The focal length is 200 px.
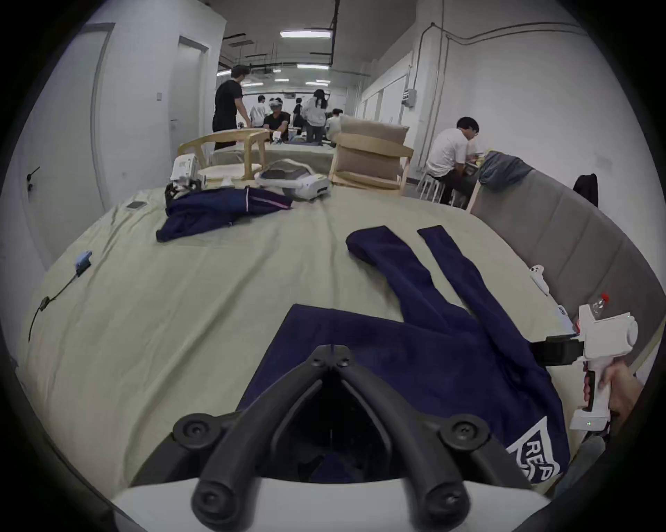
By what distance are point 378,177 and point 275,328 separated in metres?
1.241

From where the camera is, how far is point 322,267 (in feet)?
1.230

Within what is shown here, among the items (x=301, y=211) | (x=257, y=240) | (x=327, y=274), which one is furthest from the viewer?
(x=301, y=211)

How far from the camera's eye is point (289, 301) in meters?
0.302

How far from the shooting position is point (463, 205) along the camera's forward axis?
1.855m

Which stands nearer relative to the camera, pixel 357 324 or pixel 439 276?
pixel 357 324

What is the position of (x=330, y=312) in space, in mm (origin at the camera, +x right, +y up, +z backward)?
(-4, -66, -280)

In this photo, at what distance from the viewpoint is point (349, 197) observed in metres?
0.729

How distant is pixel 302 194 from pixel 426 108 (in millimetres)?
3455

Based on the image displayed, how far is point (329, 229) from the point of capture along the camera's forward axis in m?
0.497

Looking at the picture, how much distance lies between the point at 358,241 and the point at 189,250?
37.8 cm

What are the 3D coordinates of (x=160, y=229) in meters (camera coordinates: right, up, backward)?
(-0.465, 0.100, -0.391)

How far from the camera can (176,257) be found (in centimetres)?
34.2

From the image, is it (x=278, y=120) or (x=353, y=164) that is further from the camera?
(x=278, y=120)

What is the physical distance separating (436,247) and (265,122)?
337.3 cm

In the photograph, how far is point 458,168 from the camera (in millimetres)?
1547

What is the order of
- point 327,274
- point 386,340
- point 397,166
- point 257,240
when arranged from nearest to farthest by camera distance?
1. point 386,340
2. point 327,274
3. point 257,240
4. point 397,166

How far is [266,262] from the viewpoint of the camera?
367mm

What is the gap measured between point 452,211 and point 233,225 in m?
0.949

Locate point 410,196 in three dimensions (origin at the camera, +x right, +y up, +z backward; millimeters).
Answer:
(1108, 1007, -2560)

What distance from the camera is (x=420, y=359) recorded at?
0.235m

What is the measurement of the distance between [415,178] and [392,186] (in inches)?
98.99

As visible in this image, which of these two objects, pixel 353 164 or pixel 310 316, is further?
pixel 353 164
